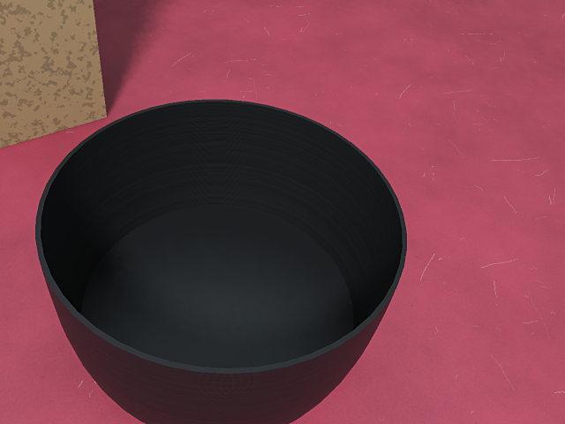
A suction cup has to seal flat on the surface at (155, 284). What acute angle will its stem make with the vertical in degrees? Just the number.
0
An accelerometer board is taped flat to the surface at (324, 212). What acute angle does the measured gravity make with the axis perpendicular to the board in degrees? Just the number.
82
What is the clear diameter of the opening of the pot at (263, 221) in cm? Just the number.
13.6
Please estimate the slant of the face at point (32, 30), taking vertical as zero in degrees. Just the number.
0
